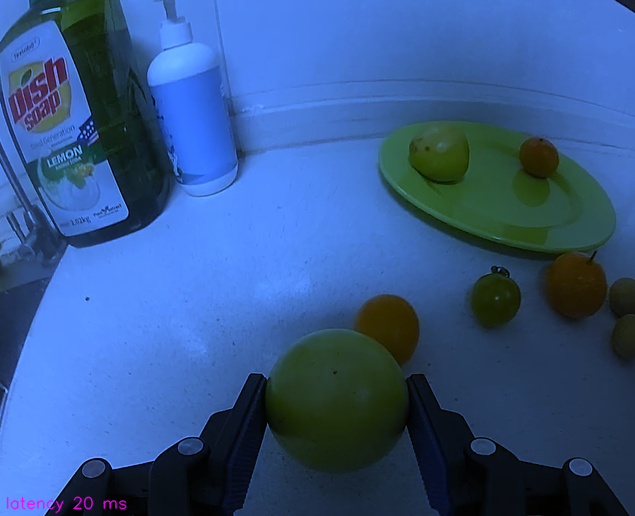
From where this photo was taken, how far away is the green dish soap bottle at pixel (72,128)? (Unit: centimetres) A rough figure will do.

19

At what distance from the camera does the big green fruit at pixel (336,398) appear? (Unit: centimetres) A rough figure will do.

9

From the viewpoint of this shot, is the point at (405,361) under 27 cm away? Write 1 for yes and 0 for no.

1

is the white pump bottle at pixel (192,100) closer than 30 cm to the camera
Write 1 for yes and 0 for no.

1

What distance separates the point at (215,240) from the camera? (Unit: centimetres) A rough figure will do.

25

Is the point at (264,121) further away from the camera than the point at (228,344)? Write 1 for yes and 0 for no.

1

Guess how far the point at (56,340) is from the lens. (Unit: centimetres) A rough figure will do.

19

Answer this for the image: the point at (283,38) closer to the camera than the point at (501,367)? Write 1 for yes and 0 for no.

0

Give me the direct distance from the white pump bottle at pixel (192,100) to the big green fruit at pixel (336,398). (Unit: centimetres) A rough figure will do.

24

